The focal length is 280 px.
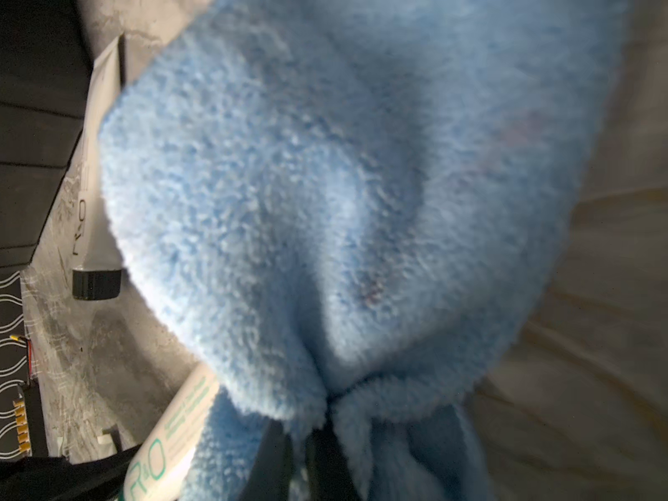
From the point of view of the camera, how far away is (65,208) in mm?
261

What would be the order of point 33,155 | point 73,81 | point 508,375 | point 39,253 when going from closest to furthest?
point 508,375 → point 73,81 → point 33,155 → point 39,253

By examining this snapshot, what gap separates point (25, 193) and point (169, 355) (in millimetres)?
252

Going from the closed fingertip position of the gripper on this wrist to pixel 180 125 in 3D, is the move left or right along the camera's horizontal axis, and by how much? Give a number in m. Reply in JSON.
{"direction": "left", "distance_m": 0.020}

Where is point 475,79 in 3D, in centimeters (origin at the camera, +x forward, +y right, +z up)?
(5.6, 2.7, 3.0)

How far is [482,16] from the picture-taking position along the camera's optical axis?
5.4 centimetres

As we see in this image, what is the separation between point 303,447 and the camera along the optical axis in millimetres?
73

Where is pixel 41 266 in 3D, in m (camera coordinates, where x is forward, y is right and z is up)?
(0.351, -0.413, -0.022)

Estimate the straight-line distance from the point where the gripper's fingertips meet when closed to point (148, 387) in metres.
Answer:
0.155

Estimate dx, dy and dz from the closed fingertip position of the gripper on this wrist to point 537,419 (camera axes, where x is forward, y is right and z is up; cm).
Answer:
(-2.3, 5.8, 1.2)

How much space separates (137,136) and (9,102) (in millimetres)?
220

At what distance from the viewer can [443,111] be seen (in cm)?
5.8

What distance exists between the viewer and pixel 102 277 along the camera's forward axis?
17.3 cm

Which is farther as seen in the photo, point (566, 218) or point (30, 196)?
point (30, 196)

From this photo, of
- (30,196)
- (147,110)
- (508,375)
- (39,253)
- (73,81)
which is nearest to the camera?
(147,110)

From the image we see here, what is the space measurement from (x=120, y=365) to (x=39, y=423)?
0.418m

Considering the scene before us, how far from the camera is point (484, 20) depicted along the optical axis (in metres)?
0.055

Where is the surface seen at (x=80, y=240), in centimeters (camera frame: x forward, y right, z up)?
(16.7, -16.7, 0.6)

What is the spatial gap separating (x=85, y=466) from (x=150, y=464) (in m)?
0.048

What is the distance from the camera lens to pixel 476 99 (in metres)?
0.057

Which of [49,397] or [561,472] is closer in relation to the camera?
[561,472]

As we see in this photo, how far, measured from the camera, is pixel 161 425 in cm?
13.9

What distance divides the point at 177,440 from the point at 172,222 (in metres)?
0.124

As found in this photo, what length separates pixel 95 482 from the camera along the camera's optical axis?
142 mm

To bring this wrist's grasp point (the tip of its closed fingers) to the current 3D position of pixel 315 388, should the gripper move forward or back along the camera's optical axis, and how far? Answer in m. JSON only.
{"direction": "back", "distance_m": 0.019}

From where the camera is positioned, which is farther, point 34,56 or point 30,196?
point 30,196

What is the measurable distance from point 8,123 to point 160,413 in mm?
222
